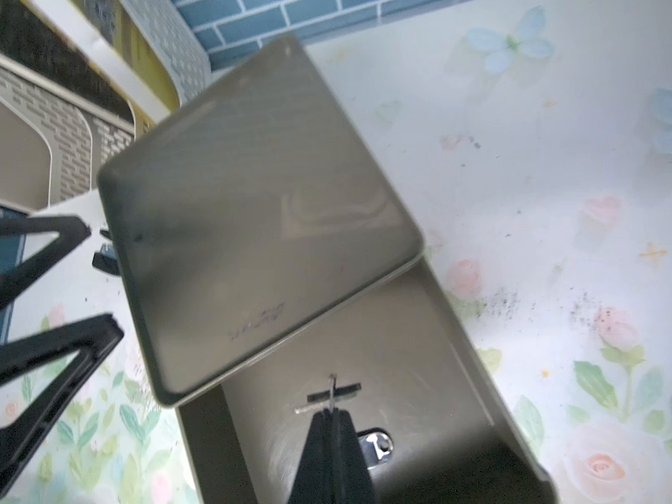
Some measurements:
the surface at column 258, row 89 distance from viewpoint: 0.232 meters
the surface at column 337, row 244 distance from viewpoint: 0.189 meters
the surface at column 603, row 76 distance from viewpoint: 0.393 meters
the surface at column 578, row 259 distance from viewpoint: 0.348 meters
the surface at column 431, row 188 distance from viewpoint: 0.403 meters
the surface at column 575, row 121 distance from viewpoint: 0.387 meters
the surface at column 596, row 139 z distance from camera: 0.376 meters
the surface at column 258, row 89 → the surface at column 596, row 139 length: 0.417 meters
